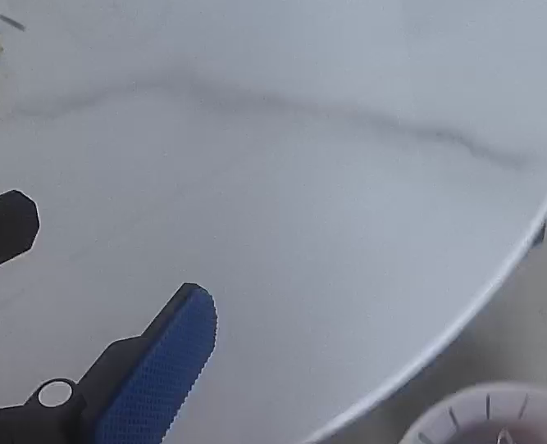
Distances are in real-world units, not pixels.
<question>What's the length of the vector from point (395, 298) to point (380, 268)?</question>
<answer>Just about 0.027 meters.</answer>
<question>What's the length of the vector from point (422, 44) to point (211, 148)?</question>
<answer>Just about 0.229 meters.</answer>
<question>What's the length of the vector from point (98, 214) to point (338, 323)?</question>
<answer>Just about 0.261 meters.</answer>
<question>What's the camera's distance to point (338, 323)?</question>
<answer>Looks like 0.352 meters.</answer>
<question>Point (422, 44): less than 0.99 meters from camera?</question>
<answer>Yes.</answer>
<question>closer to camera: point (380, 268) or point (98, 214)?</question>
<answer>Point (380, 268) is in front.</answer>
